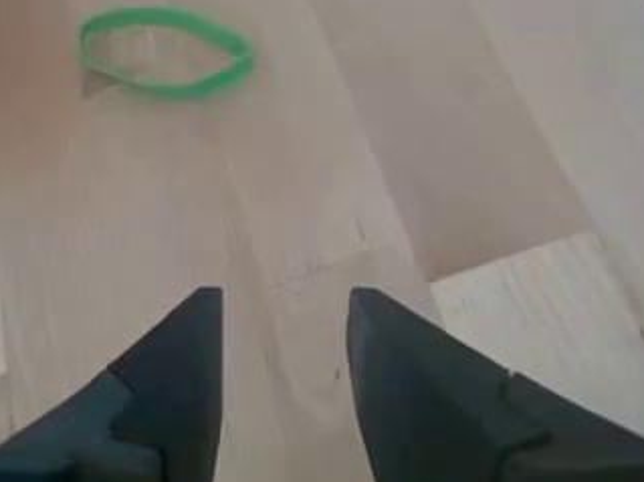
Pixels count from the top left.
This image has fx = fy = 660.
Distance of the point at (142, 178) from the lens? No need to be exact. around 0.23 metres
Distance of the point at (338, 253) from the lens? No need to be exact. around 0.20 metres
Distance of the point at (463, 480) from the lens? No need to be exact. around 0.07 metres
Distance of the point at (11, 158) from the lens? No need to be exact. around 0.24 metres
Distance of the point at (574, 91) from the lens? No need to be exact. around 0.21 metres
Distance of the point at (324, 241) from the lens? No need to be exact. around 0.20 metres
